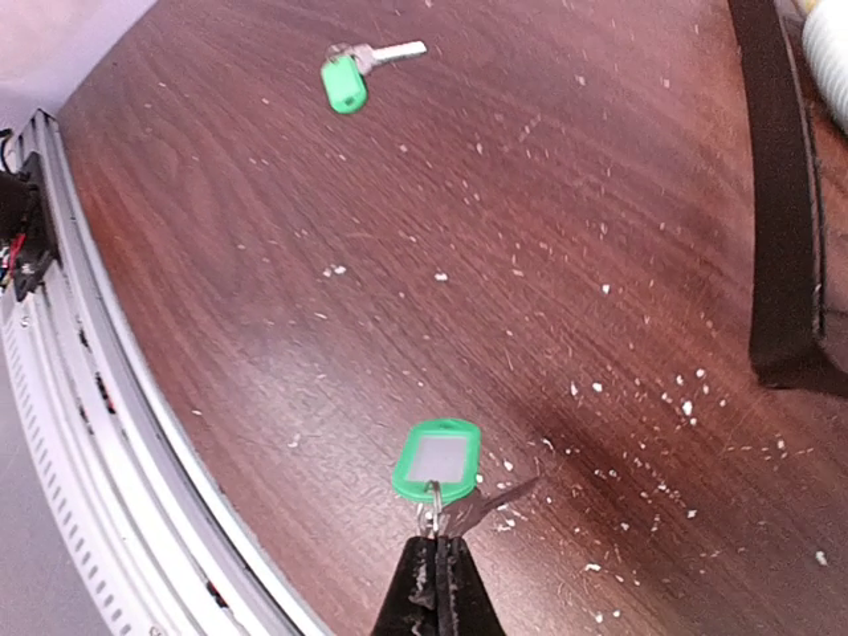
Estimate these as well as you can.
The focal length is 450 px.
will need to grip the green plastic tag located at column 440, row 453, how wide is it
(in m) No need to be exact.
0.02 metres
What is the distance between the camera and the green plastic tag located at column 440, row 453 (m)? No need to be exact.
0.12 metres
